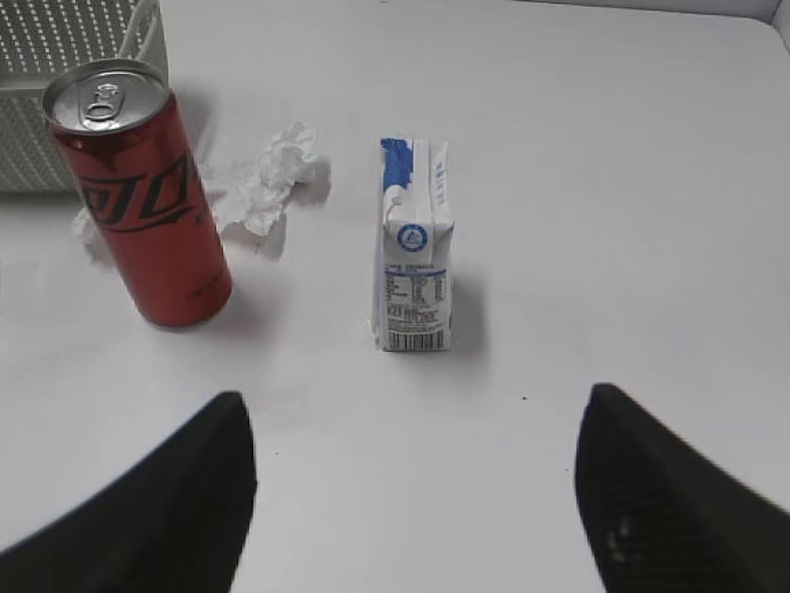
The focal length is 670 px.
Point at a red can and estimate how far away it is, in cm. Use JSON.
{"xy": [115, 126], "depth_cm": 28.5}
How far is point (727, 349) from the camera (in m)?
0.40
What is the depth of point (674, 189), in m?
0.48
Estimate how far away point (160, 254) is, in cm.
34.2
